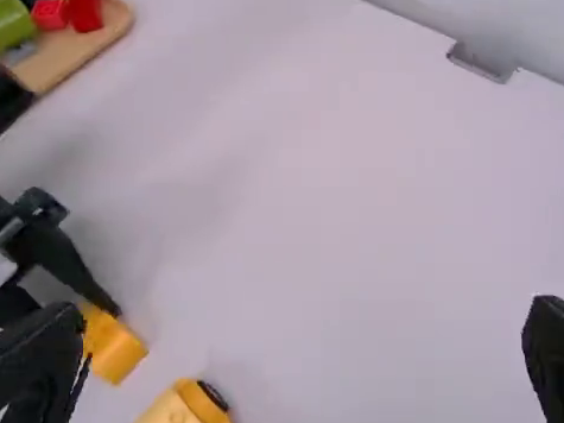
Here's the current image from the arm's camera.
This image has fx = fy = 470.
the yellow block at [118, 351] lateral position vs fingertips:
left by 13 centimetres
forward gap from the gripper tips along the gripper's axis to the yellow block at [118, 351]:
16 centimetres
